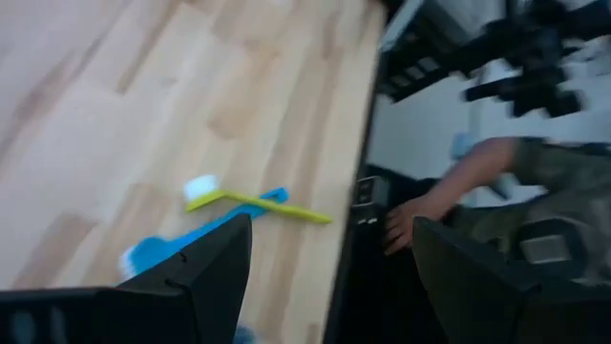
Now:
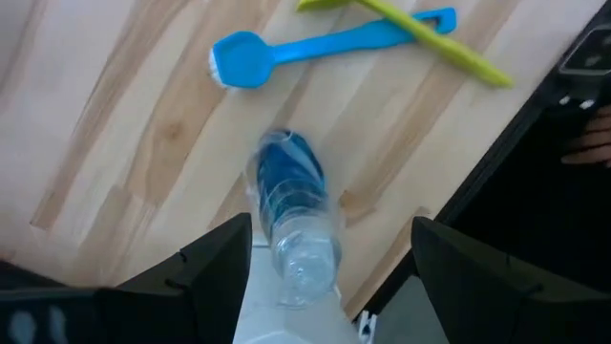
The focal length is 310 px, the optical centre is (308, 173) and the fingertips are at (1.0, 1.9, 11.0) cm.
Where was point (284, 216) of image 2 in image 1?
out of view
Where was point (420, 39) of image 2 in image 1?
[269, 210]
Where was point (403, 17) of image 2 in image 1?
[255, 199]
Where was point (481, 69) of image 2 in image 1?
[312, 217]
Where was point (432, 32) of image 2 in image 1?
[275, 204]
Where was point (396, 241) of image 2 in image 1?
out of view
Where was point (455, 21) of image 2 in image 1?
[287, 193]
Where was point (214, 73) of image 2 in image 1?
[126, 269]
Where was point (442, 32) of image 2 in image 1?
[281, 201]
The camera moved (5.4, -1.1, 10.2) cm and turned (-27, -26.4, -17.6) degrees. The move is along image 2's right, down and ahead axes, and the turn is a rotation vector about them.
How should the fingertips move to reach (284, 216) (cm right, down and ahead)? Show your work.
Match in image 1: out of view, so can't triangulate
Estimated depth ≈ 14.1 cm
Right of the camera = (x - centre x) × depth / focal length = (284 - 308) × 14.1 / 310 = -1.1 cm
Down from the camera = (y - centre y) × depth / focal length = (216 - 173) × 14.1 / 310 = 2.0 cm
From the fingertips = (right, down, depth) - fingertips = (-1.1, 2.0, 14.1) - (1.0, 1.9, 11.0) = (-2.1, 0.1, 3.1) cm
Would closing now pinch that exact spot? no
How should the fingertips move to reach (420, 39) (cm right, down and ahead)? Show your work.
Match in image 1: (269, 210)
Lens distortion: small
Without the rotation = (269, 210) rotated by (27, 26.4, 17.6) degrees = (433, 66)
Disparity in y = 66 - 39 = 27 px
Pixels from centre = 66 - 173 = -107 px
Depth = (focal length × move down - pixels from centre × move ahead) / disparity = (310 × (-1.1) - (-107) × 10.2) / 27 = (-341 - (-1091.4)) / 27 = 750.4 / 27 = 27.8 cm
Right of the camera ≈ 10.1 cm
Down from the camera ≈ -12.1 cm
From the fingertips = (right, down, depth) - fingertips = (10.1, -12.1, 27.8) - (1.0, 1.9, 11.0) = (9.1, -14.0, 16.8) cm
Would closing now pinch that exact spot? no
